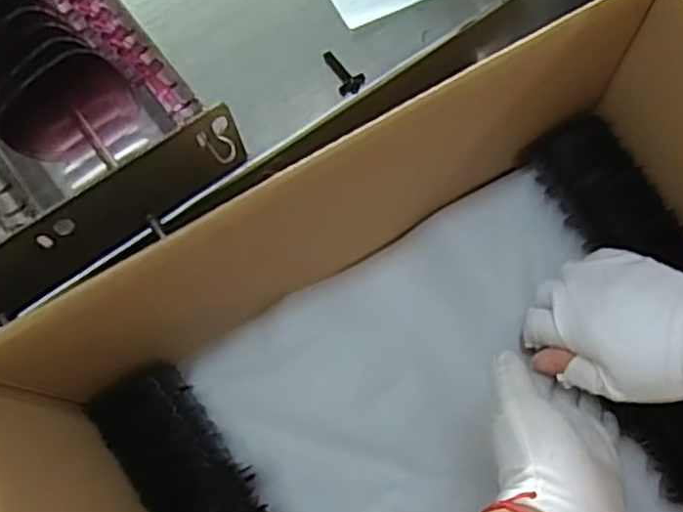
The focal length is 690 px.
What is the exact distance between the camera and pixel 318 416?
1.526 feet

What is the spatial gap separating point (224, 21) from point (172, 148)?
0.120 metres

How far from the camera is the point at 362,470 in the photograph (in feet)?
1.487

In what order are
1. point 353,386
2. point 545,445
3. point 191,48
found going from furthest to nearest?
point 353,386 → point 191,48 → point 545,445

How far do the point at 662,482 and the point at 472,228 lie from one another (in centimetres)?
21.5

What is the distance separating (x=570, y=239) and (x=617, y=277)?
101 millimetres

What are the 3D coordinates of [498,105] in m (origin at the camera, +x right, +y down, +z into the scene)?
(0.095, -0.090, 0.413)

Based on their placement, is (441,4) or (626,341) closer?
(626,341)

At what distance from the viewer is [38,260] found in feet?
1.153

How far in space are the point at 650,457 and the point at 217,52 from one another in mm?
371

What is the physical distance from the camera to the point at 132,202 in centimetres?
36.5

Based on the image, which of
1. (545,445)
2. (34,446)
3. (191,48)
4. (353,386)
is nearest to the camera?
(545,445)

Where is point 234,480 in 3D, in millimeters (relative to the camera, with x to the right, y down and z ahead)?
(-64, 137, 425)

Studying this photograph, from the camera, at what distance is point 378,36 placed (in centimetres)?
42.5

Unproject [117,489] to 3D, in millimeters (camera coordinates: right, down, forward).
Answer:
(-129, 137, 414)

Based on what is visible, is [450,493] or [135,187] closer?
[135,187]

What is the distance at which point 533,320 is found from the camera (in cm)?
41.7

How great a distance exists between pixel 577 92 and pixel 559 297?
0.145m

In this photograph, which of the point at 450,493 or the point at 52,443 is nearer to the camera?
the point at 52,443

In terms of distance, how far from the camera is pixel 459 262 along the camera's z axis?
48.4 cm

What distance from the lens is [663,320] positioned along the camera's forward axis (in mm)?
369

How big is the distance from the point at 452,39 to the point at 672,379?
9.37 inches

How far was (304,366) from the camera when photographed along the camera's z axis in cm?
47.4
